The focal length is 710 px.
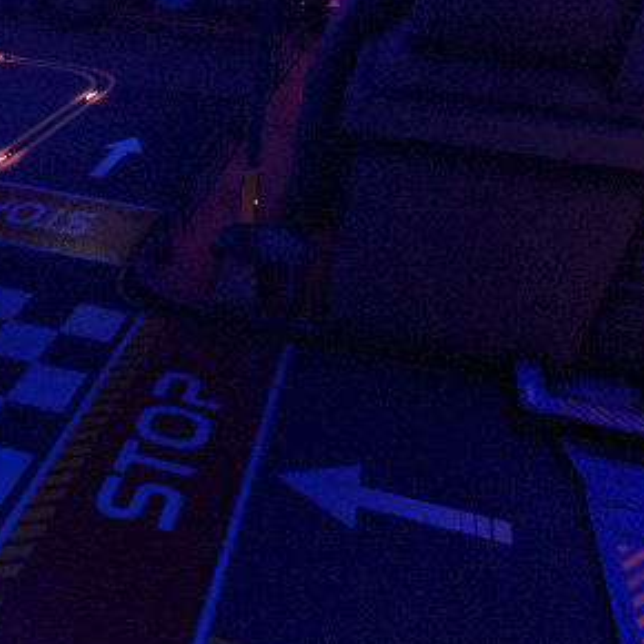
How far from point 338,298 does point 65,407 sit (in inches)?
186

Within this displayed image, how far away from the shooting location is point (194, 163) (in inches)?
561

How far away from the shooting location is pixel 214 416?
10237mm

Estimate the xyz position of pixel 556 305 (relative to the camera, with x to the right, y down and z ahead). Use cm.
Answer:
(333, -26, 1152)

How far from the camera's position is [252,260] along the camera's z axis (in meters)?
12.1

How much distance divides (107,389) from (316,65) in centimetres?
748

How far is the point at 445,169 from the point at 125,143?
10917 mm

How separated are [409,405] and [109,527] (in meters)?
4.98

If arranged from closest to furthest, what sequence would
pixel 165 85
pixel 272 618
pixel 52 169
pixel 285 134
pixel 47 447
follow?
pixel 272 618 → pixel 47 447 → pixel 52 169 → pixel 285 134 → pixel 165 85

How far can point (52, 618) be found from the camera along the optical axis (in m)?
7.16

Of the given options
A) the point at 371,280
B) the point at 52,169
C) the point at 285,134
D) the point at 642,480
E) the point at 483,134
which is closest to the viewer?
the point at 483,134

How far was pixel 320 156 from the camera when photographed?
47.8 ft

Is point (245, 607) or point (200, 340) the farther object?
point (200, 340)

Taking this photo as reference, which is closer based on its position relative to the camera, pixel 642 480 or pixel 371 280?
pixel 642 480

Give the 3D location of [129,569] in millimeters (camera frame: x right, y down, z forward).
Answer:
(-2223, 2828, 7855)

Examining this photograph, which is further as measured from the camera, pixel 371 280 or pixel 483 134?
pixel 371 280

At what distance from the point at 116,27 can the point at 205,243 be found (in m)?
19.7

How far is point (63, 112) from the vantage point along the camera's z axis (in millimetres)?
19929

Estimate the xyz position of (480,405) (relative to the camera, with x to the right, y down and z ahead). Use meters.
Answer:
(2.27, 1.26, 11.55)

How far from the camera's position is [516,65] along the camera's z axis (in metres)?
10.1

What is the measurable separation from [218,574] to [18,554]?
2319mm

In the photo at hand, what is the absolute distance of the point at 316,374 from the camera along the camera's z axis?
11484 millimetres

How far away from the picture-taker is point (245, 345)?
11.8 metres
